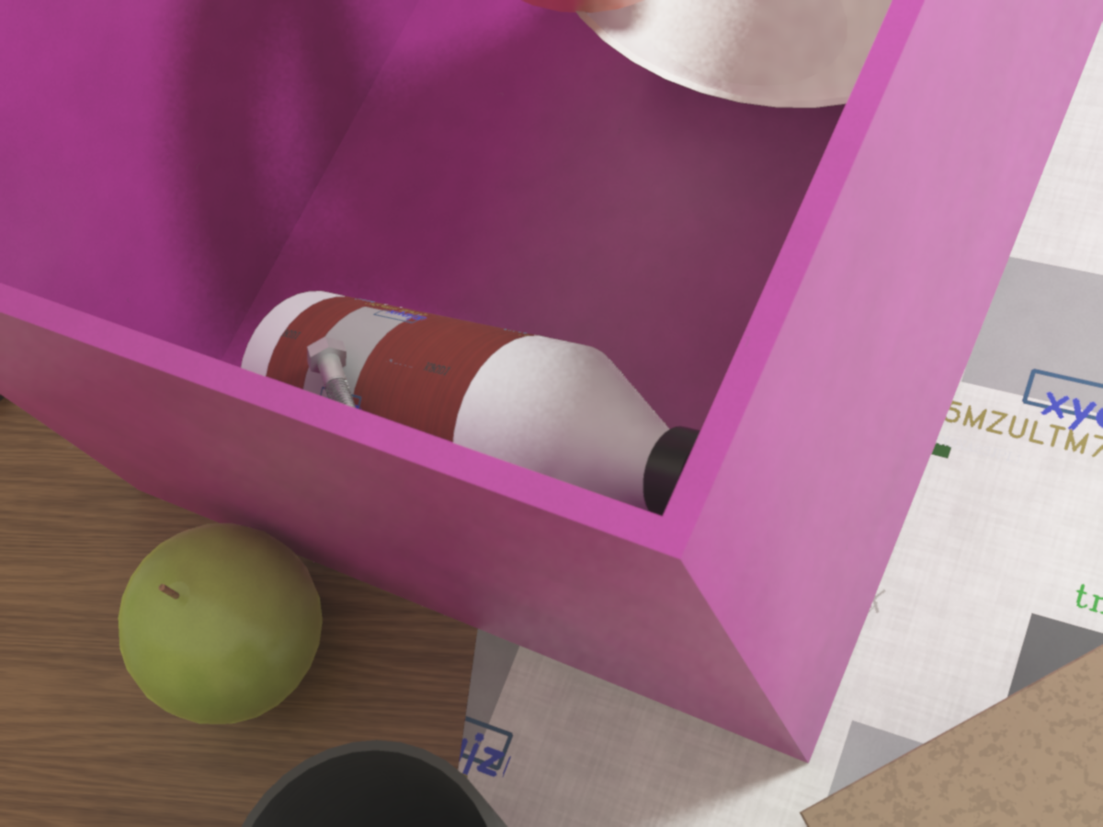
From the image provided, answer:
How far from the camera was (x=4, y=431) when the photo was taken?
667mm

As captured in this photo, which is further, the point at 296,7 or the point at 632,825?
the point at 296,7

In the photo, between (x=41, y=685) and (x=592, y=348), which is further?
(x=41, y=685)

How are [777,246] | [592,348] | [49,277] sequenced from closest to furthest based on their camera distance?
[592,348], [49,277], [777,246]

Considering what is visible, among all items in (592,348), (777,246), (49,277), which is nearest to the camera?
(592,348)

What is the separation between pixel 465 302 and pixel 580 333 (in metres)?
0.05

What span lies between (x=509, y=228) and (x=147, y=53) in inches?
6.37

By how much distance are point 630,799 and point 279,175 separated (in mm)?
300

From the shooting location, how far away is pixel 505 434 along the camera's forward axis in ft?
1.55

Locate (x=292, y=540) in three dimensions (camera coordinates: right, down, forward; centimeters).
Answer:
(-9.7, 4.8, 56.9)

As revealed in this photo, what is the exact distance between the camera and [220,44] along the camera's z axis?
587mm

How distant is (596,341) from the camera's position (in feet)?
1.97

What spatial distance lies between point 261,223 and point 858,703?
31.6 centimetres

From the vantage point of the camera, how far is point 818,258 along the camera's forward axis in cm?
34.7

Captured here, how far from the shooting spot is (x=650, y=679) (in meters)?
0.50

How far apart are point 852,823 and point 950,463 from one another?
0.461ft

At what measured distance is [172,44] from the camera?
0.56 metres

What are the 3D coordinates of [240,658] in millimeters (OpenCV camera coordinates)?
(-108, 85, 527)

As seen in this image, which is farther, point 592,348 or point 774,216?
point 774,216

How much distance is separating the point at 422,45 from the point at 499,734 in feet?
1.04

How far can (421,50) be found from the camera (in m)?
0.69

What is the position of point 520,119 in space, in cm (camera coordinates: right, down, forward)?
(-1.3, -12.7, 65.4)

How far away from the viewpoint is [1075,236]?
0.57 meters
